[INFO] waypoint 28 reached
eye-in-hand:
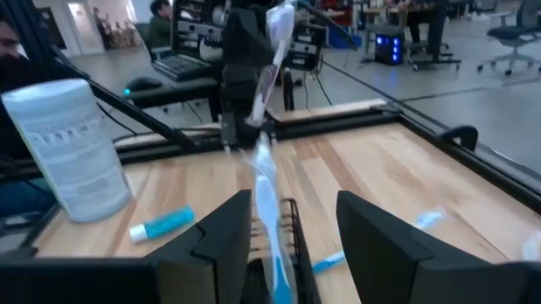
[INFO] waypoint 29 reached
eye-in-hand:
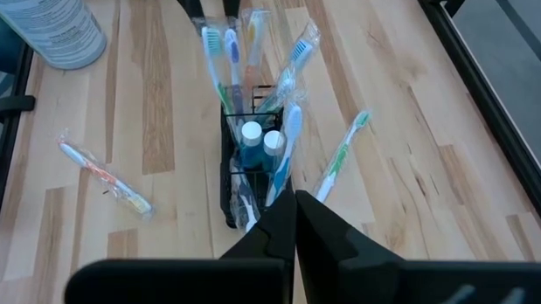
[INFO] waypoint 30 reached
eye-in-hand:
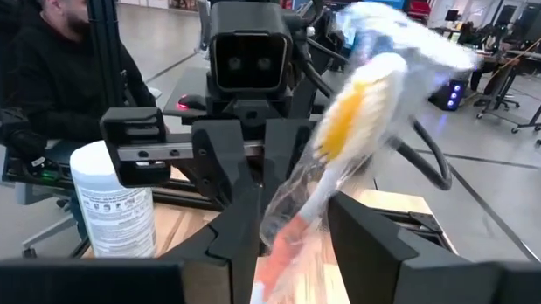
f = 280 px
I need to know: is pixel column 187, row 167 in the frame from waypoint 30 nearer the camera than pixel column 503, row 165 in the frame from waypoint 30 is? Yes.
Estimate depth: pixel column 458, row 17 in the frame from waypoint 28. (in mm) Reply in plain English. The distance between the camera and pixel column 458, row 17 in the frame from waypoint 28 comes out to 4754 mm.
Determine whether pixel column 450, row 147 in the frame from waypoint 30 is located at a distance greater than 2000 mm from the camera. Yes.
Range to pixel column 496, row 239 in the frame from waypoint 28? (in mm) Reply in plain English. The depth of pixel column 496, row 239 in the frame from waypoint 28 is 353 mm.
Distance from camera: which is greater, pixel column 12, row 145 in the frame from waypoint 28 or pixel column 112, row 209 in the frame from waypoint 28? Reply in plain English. Measured from the camera, the farther of pixel column 12, row 145 in the frame from waypoint 28 and pixel column 112, row 209 in the frame from waypoint 28 is pixel column 12, row 145 in the frame from waypoint 28.
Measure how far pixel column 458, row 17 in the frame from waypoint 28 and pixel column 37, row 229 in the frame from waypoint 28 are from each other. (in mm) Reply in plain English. Straight-line distance, pixel column 458, row 17 in the frame from waypoint 28 to pixel column 37, row 229 in the frame from waypoint 28: 6052 mm.
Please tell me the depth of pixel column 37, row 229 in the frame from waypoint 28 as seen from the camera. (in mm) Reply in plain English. The depth of pixel column 37, row 229 in the frame from waypoint 28 is 455 mm.
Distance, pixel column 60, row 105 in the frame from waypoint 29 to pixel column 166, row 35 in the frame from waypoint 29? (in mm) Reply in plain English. The real-world distance between pixel column 60, row 105 in the frame from waypoint 29 and pixel column 166, row 35 in the frame from waypoint 29 is approximately 210 mm.
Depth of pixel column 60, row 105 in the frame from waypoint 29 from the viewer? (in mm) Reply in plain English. The z-distance from the camera to pixel column 60, row 105 in the frame from waypoint 29 is 445 mm.
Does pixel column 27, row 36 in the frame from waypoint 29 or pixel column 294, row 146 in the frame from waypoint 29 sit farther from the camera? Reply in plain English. Of pixel column 27, row 36 in the frame from waypoint 29 and pixel column 294, row 146 in the frame from waypoint 29, the more distant from the viewpoint is pixel column 27, row 36 in the frame from waypoint 29.
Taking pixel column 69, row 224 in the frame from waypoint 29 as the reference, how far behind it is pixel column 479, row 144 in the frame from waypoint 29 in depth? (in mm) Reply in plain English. The camera's distance to pixel column 479, row 144 in the frame from waypoint 29 is greater than its distance to pixel column 69, row 224 in the frame from waypoint 29 by 68 mm.
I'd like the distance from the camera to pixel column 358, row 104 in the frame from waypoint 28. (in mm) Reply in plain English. The distance between the camera and pixel column 358, row 104 in the frame from waypoint 28 comes out to 812 mm.
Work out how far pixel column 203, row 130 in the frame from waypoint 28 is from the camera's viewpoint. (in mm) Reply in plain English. Pixel column 203, row 130 in the frame from waypoint 28 has a depth from the camera of 748 mm.
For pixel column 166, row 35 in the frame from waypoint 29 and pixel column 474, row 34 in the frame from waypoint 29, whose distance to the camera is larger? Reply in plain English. Comparing pixel column 166, row 35 in the frame from waypoint 29 with pixel column 474, row 34 in the frame from waypoint 29, the object at greater depth is pixel column 474, row 34 in the frame from waypoint 29.
